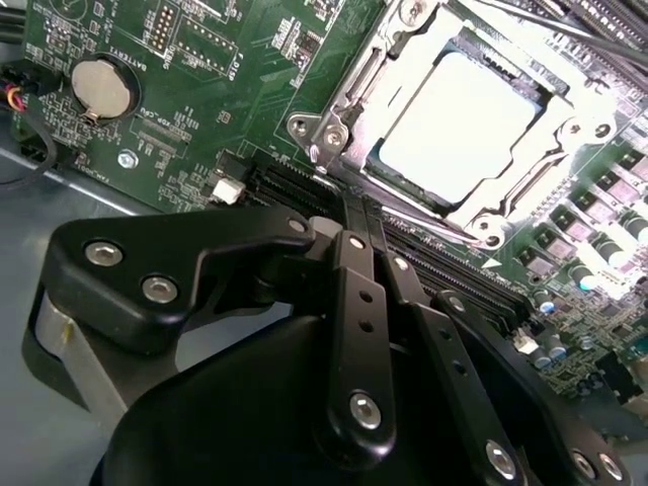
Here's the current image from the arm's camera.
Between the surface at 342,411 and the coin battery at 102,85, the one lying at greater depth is the coin battery at 102,85.
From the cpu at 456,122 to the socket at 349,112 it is 3.6 cm.
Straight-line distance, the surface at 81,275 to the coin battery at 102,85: 9.9 cm.
